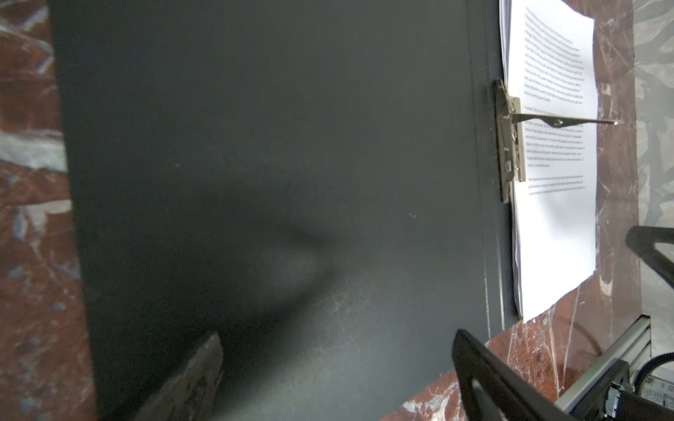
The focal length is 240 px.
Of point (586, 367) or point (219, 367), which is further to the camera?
point (586, 367)

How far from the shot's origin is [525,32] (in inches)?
9.12

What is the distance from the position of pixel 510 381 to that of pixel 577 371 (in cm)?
37.0

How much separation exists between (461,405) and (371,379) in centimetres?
9.8

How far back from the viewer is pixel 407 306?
0.493 ft

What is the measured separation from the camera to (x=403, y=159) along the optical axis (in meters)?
0.150

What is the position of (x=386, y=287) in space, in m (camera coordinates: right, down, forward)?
(0.030, 0.044, 0.142)

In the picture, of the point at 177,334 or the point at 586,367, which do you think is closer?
the point at 177,334

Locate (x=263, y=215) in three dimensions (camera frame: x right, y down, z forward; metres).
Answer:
(-0.033, 0.002, 0.108)

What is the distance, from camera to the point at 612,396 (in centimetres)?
31.3

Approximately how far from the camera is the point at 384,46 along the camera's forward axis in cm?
14.3

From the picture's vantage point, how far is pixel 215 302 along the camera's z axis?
98 millimetres

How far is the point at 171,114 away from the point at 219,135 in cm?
1.8

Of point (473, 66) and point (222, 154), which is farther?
point (473, 66)

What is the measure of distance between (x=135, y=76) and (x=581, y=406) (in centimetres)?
49.5

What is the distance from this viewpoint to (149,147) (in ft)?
0.289

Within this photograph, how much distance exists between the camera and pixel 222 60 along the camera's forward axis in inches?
3.96
